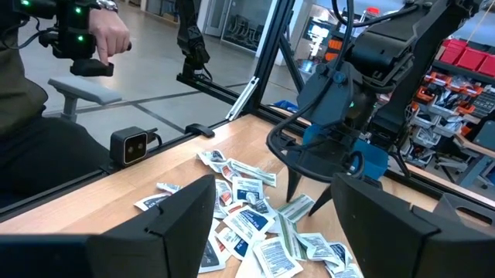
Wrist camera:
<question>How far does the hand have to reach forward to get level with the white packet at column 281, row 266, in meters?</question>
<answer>0.132 meters</answer>
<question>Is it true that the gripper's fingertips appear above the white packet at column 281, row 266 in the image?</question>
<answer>yes</answer>
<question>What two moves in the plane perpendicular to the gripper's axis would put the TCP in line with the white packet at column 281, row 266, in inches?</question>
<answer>right 1.1 inches; down 7.7 inches</answer>
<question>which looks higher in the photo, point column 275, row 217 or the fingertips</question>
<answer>the fingertips</answer>
